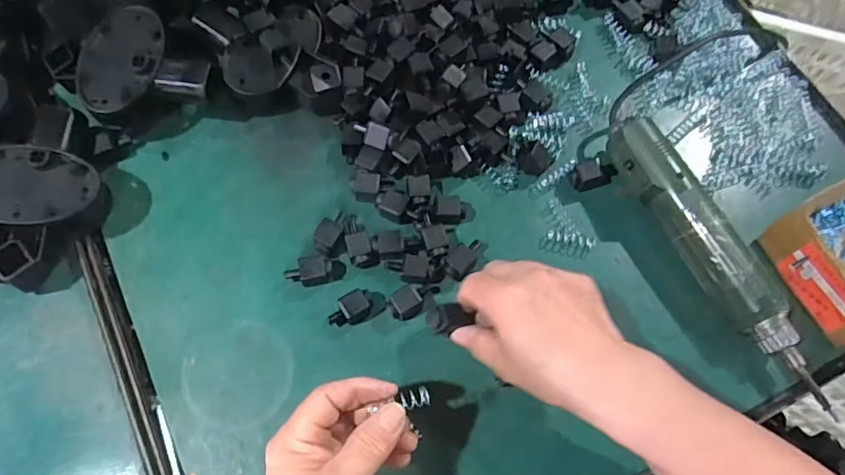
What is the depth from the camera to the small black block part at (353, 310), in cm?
41.4
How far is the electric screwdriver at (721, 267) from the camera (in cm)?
41.3
